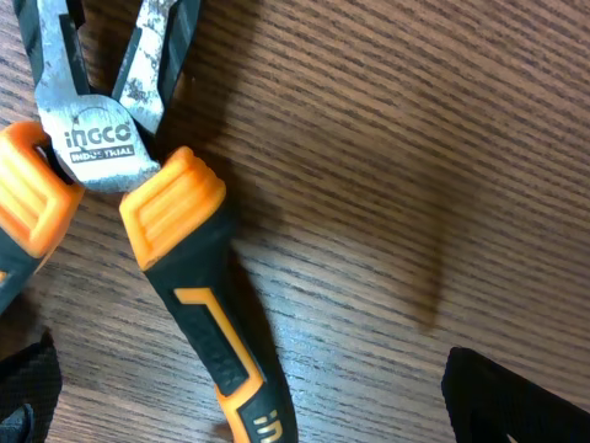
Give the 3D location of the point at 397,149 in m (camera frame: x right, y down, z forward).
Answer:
(0.022, -0.016, 0.090)

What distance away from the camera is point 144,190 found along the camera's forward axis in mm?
66

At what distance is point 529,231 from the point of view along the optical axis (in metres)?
0.105

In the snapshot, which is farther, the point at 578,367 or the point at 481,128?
the point at 578,367

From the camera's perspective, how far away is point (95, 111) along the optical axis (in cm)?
6.1

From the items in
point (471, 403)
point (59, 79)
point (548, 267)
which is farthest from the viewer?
point (548, 267)

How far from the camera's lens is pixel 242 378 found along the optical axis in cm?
8.1

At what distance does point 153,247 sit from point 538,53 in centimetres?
8.8

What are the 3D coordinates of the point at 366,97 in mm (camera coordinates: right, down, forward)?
(15, -26, 84)

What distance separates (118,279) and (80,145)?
0.037 m

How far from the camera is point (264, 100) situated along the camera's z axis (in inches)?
3.15

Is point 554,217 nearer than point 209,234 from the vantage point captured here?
No

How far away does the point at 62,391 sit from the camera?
0.312ft

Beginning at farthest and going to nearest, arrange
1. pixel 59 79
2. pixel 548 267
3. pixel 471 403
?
pixel 548 267
pixel 471 403
pixel 59 79

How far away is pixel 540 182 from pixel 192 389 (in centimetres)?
10.0

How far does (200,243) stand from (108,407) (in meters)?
0.063

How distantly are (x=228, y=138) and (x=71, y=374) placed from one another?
0.071 meters

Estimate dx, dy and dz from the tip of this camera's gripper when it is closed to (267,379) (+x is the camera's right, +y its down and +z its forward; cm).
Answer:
(0.5, -0.2, -1.1)

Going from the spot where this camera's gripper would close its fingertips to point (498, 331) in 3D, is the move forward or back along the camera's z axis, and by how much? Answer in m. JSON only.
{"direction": "forward", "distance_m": 0.021}

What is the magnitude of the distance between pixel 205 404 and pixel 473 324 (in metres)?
0.075

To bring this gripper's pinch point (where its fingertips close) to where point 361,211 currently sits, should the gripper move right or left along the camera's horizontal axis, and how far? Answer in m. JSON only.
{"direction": "right", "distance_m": 0.026}

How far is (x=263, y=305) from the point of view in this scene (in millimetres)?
97

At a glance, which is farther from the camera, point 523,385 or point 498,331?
point 498,331

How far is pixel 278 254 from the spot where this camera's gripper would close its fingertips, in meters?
0.028

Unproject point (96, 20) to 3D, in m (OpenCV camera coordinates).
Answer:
(-0.036, -0.037, 0.068)

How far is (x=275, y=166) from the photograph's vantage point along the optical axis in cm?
8.5

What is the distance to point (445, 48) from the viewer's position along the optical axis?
0.084 meters
